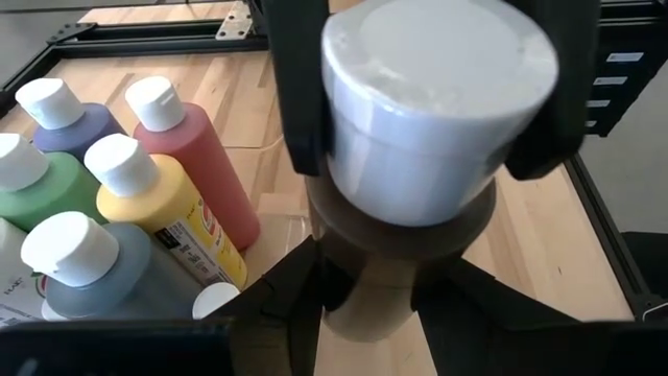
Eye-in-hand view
<question>Would you mind estimating how wide the white cap at (70,247) is (m)? Leave out the unit.</question>
<answer>0.033</answer>
